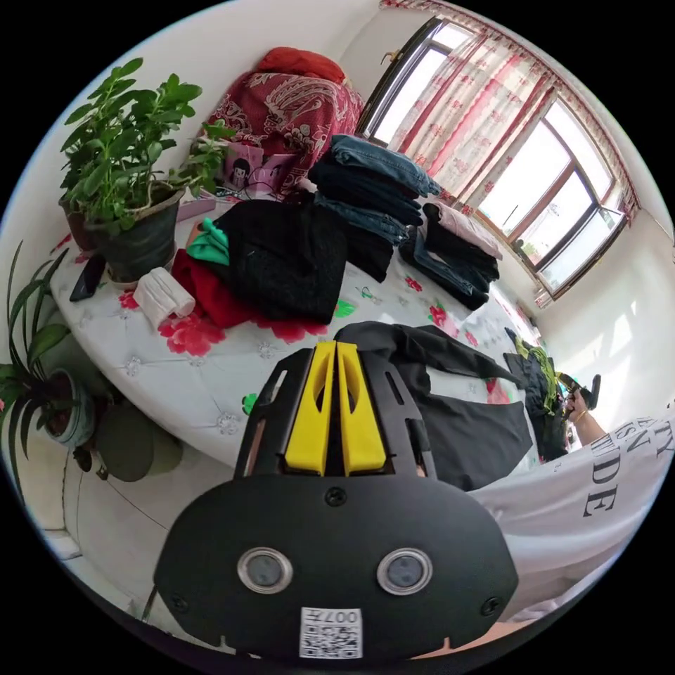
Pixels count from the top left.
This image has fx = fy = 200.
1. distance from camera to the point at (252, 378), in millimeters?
Close to 323 millimeters.
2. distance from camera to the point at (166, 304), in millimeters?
Close to 283 millimeters.
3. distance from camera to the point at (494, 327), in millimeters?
Close to 1011 millimeters.
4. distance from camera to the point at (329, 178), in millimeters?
Close to 473 millimeters.
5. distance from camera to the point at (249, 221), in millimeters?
Close to 354 millimeters.
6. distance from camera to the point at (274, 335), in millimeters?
Close to 391 millimeters.
